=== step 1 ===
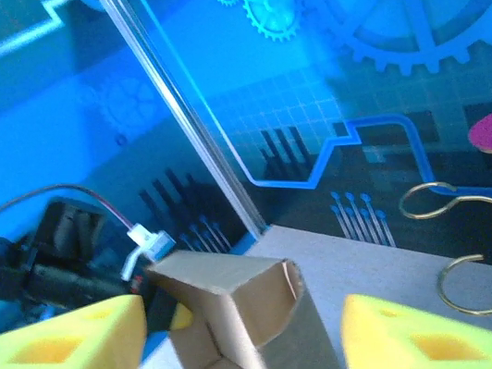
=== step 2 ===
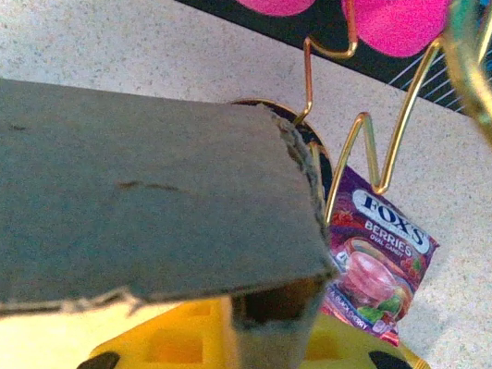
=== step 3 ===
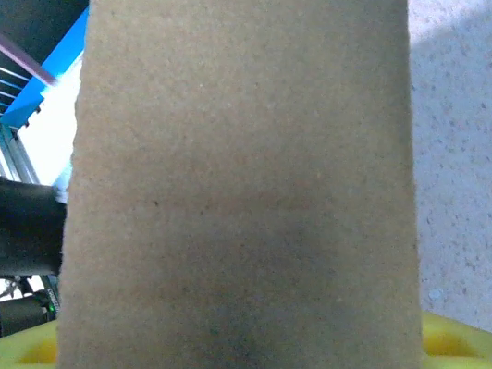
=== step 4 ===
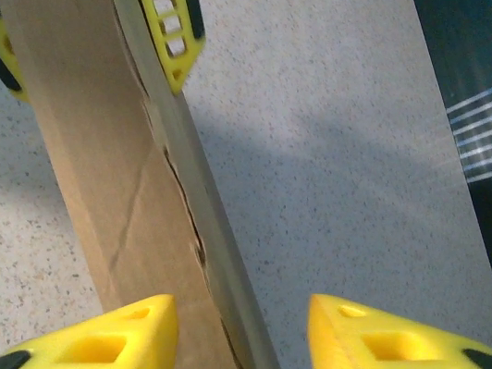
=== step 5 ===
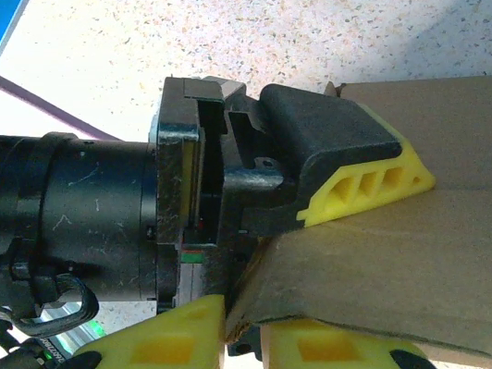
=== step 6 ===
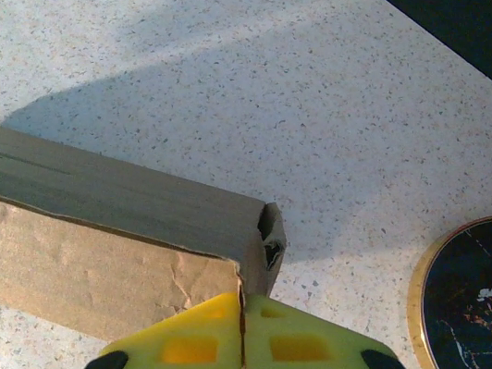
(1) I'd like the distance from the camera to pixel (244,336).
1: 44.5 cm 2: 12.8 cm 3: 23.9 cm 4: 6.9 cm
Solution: 4
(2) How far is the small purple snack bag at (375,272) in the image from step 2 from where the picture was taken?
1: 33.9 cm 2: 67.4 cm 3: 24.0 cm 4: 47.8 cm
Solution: 1
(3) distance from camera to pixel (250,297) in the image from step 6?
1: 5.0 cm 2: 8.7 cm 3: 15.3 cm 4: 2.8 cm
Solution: 2
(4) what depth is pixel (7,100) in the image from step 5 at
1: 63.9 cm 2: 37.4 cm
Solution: 2
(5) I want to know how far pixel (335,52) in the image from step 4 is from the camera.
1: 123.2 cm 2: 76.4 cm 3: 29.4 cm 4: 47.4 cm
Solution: 4
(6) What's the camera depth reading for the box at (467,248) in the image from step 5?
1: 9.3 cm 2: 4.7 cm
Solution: 1
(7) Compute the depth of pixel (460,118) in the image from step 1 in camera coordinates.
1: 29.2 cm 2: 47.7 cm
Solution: 2
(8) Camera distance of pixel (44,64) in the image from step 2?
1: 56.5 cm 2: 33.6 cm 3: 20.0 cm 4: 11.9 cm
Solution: 2
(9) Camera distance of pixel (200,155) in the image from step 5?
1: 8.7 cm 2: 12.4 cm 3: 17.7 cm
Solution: 1
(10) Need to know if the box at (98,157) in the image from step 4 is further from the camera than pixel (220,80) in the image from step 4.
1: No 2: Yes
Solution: 1
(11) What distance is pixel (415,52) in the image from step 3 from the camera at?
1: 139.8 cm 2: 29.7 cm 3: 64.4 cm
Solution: 2
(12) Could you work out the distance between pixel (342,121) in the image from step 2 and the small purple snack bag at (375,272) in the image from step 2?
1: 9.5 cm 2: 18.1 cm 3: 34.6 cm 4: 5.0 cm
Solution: 2
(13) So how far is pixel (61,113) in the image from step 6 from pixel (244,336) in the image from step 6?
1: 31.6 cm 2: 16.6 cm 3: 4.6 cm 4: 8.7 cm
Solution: 1
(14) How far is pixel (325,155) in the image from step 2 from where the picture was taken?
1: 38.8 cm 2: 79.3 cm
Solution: 1
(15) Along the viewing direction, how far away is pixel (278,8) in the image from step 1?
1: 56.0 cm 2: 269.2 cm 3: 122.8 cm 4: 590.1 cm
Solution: 1
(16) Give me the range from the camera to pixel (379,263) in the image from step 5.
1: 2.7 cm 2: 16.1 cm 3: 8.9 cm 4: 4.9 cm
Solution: 3
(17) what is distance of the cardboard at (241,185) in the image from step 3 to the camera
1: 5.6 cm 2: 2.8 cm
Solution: 1
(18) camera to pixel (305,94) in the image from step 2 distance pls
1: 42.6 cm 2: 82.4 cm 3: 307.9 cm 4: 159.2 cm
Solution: 1
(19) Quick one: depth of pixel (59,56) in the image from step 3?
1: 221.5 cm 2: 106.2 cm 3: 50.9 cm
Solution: 3
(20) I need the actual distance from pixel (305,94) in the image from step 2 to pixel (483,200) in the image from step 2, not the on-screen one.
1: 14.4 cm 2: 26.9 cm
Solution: 2
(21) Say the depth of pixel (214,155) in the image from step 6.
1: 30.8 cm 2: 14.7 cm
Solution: 1
